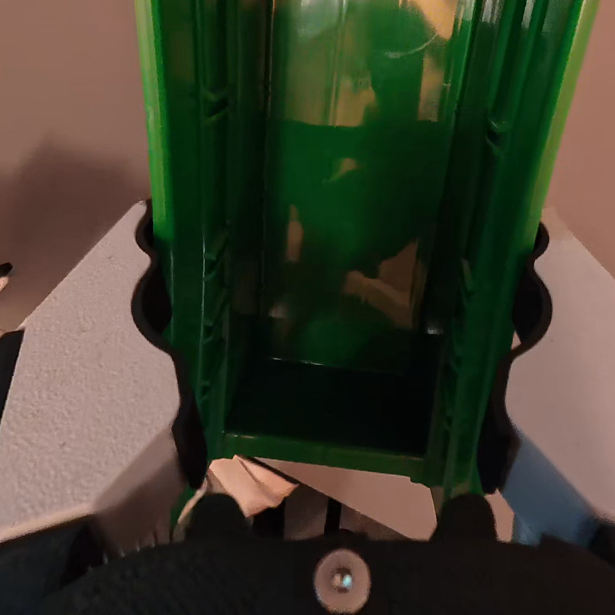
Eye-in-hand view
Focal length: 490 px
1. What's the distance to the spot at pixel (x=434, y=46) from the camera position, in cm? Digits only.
15.7
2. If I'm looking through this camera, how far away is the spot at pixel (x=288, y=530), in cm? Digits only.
65.3
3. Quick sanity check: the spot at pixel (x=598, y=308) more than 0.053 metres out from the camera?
Yes.
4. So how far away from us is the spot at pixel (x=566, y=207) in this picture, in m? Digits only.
0.288
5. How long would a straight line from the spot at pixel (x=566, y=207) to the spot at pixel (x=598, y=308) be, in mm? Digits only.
236
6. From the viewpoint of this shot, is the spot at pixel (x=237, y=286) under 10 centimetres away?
No.
